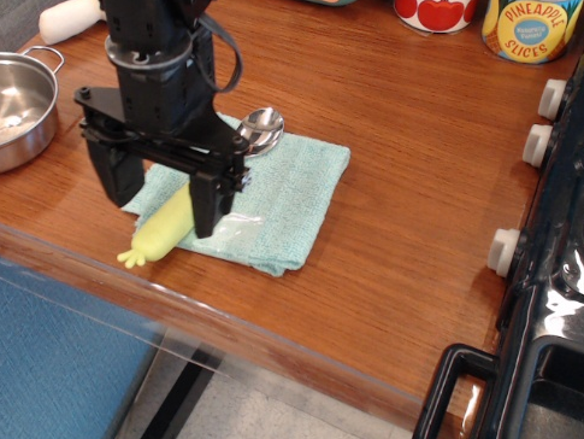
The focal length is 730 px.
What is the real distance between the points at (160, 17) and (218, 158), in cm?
7.9
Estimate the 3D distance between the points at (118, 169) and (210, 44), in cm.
9.0
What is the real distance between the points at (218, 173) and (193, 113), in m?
0.035
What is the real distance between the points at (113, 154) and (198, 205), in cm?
5.6
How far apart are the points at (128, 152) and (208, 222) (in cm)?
6.6
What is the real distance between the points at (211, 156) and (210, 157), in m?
0.001
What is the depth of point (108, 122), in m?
0.386
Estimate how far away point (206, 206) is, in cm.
37.5
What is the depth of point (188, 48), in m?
0.340
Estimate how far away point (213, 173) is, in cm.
36.3
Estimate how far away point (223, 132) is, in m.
0.364
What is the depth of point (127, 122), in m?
0.368
